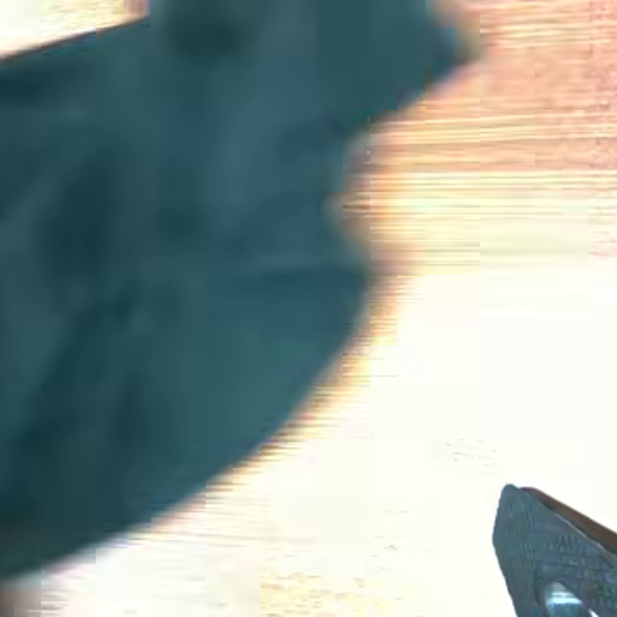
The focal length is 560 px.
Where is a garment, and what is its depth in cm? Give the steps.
Position in the image: (21, 257)
Opposite edges: (50, 44), (117, 533)
Apparent size = sqrt((117 - 50)^2 + (533 - 44)^2) = 494 px
True size: about 25.1 cm
Distance from the camera = focal length * true size / apparent size = 560 * 25.1 / 494 = 28.5 cm
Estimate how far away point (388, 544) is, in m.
0.247
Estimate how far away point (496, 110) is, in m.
0.259
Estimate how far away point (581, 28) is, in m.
0.258
